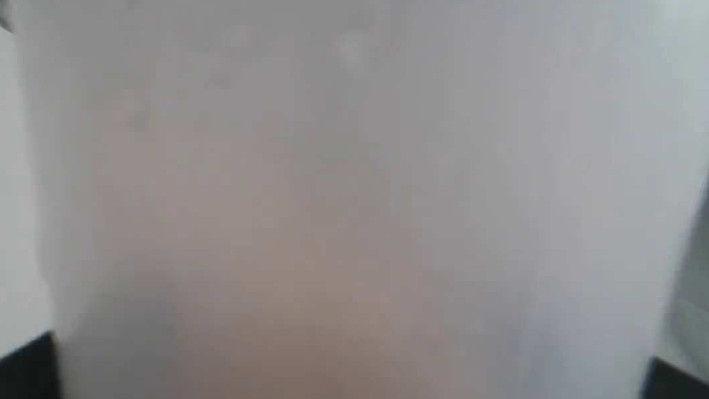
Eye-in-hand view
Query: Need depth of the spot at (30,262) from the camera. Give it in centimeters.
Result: 44.4 centimeters
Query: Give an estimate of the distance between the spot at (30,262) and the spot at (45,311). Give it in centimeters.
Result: 4.6 centimeters
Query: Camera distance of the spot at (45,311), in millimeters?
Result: 422 millimeters
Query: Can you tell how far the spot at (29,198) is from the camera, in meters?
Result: 0.484 meters
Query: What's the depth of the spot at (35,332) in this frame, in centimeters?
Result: 40.9 centimeters
